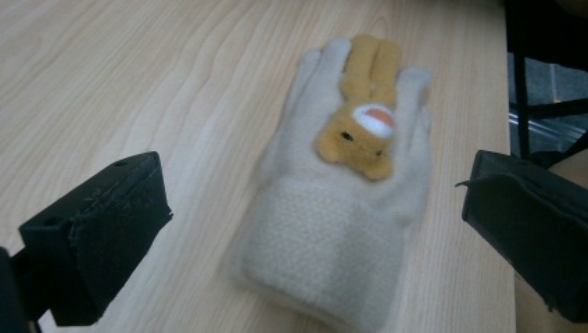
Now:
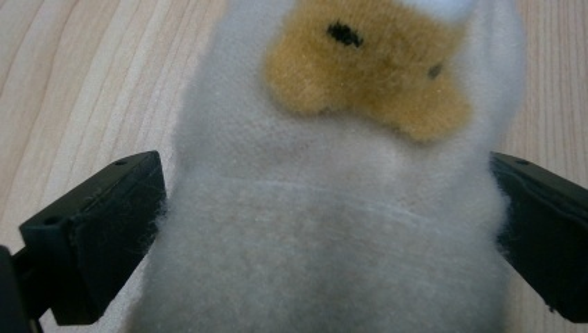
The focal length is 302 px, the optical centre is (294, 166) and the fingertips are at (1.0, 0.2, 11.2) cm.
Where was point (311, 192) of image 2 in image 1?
[329, 190]
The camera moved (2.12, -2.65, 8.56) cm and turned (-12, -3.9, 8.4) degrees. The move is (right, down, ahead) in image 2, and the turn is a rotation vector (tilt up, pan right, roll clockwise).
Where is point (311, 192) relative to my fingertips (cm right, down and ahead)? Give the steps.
In image 1: (329, 190)
Lens distortion: small
Without the rotation = (329, 190) rotated by (12, 3.9, -8.4) degrees = (349, 120)
Parallax in y = 120 - 192 = -72 px
Pixels from centre = 120 - 166 = -46 px
Depth = (focal length * move down - pixels from centre * move ahead) / parallax = (302 * (-2.65) - (-46) * 8.56) / (-72) = (-800.3 - (-393.76)) / (-72) = -406.54 / (-72) = 5.6 cm
Right of the camera = (x - centre x) * depth / focal length = (311 - 294) * 5.6 / 302 = 0.3 cm
Down from the camera = (y - centre y) * depth / focal length = (192 - 166) * 5.6 / 302 = 0.5 cm
From the fingertips = (right, down, depth) - fingertips = (0.3, 0.5, 5.6) - (1.0, 0.2, 11.2) = (-0.7, 0.3, -5.6) cm
Between the fingers? no
